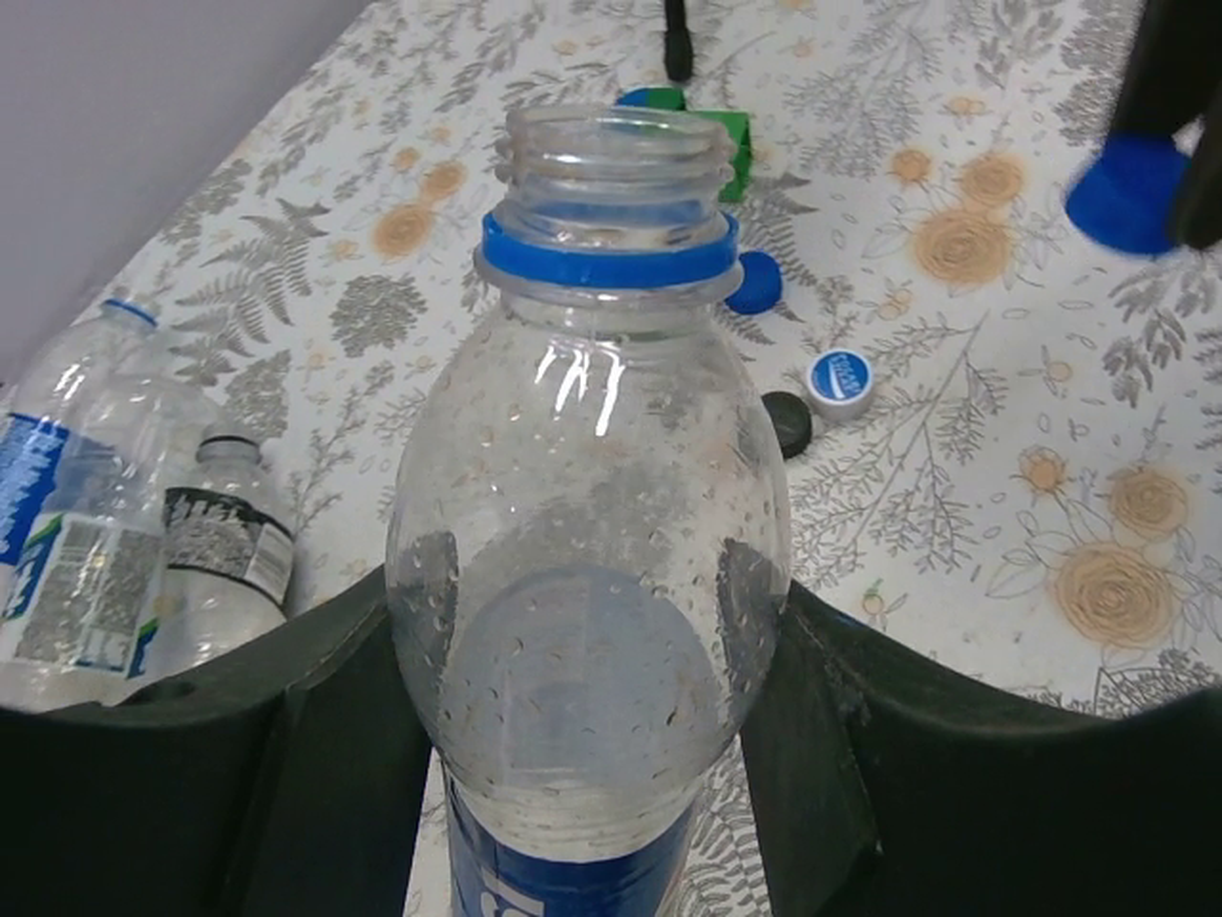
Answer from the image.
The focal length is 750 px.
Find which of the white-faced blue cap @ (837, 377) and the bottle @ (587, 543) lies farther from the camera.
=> the white-faced blue cap
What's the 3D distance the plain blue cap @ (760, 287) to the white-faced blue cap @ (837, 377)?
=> around 63 mm
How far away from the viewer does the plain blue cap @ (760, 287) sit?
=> around 365 mm
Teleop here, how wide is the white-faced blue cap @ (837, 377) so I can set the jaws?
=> around 29 mm
